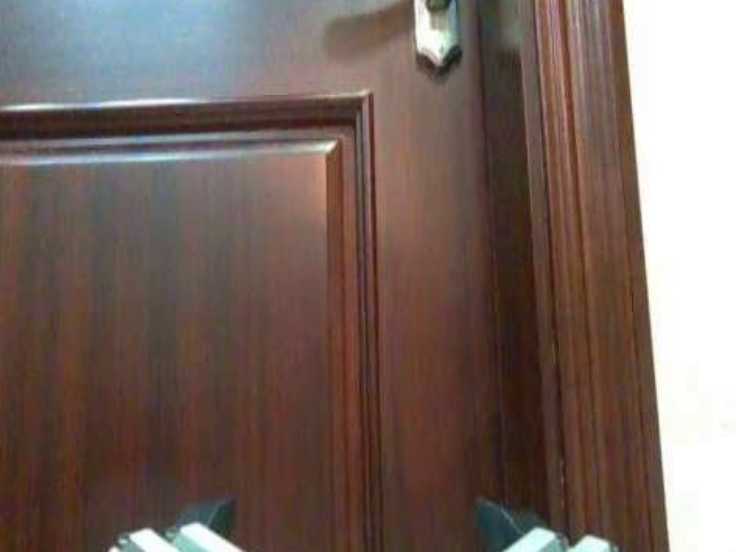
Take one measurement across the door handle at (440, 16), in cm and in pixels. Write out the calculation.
Real span ≈ 4.3 cm
Edge pixels: (415, 18), (458, 16)
Apparent span = √((458 - 415)² + (18 - 16)²) = 43 px
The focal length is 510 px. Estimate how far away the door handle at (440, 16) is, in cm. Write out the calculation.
Depth = focal length × real span / apparent span = 510 × 4.3 / 43 = 51.0 cm
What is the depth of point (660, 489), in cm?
36.3
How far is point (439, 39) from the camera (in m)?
0.50
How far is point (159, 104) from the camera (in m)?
0.51
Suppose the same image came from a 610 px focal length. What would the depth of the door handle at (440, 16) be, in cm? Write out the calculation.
Depth = focal length × real span / apparent span = 610 × 4.3 / 43 = 61.0 cm
